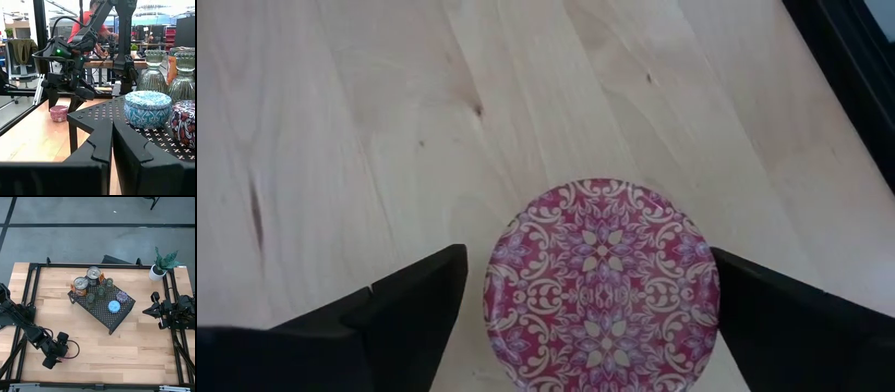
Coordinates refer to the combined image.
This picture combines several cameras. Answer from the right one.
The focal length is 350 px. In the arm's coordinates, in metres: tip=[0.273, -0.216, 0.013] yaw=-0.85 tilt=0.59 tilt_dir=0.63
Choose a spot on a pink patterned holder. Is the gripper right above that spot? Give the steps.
Pink patterned holder: pixel (601, 284)
Spot straight below the gripper: (581, 261)
Error right in the image ~ 0.002 m
Error up in the image ~ -0.007 m
Image right, in the arm's axes = (cos(yaw), sin(yaw)) = (cos(-0.85), sin(-0.85)) = (0.660, -0.751)
Image up, in the arm's axes = (-sin(yaw), cos(yaw)) = (0.751, 0.660)
Move = error right * image right + error up * image up = 0.002 * (0.660, -0.751) + (-0.007) * (0.751, 0.660) = (-0.004, -0.006) m
Goal = tip + move = (0.273, -0.216) + (-0.004, -0.006) = (0.269, -0.222) m
Length of the move = sqrt((-0.004)**2 + (-0.006)**2) = 0.007 m
Lined up (within 0.02 m)? 0.007 < 0.02, so yes
